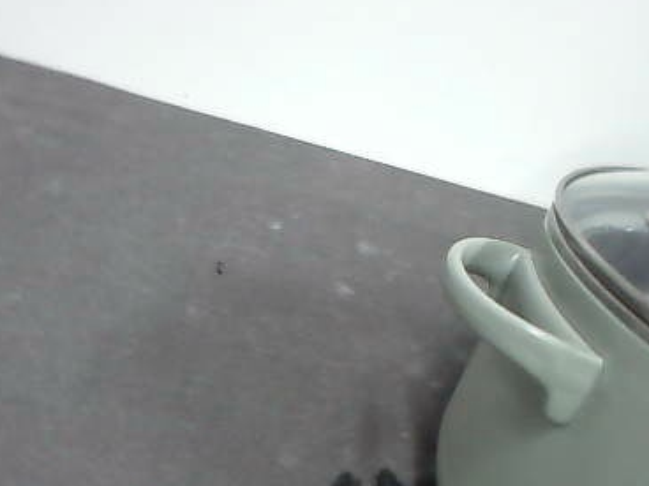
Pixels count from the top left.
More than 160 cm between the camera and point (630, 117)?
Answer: no
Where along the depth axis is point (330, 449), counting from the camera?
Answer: 35.4 cm
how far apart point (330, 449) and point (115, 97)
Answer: 45.2 cm
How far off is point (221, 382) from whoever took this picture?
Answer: 37.8 cm
